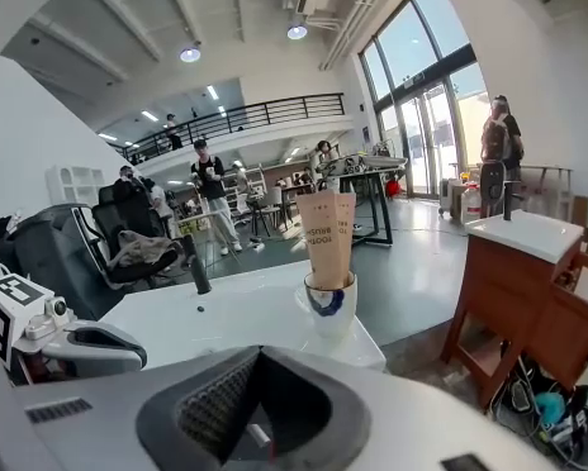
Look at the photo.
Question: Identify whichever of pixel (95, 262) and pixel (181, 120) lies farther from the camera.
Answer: Pixel (181, 120).

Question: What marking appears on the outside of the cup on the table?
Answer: A dark blue design

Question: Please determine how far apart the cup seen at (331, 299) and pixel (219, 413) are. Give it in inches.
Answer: 8.0 in.

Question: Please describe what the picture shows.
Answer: The picture shows a wide-angle view of a bright, high-ceilinged workspace, with a white cup holding brown paper packets on a white table in the foreground and several people and pieces of furniture in the background.

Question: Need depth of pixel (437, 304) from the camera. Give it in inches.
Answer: 37.3 in.

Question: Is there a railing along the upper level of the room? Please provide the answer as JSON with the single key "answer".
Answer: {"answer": "yes"}

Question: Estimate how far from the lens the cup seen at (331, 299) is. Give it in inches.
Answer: 9.7 in.

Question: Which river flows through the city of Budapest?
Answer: The Danube

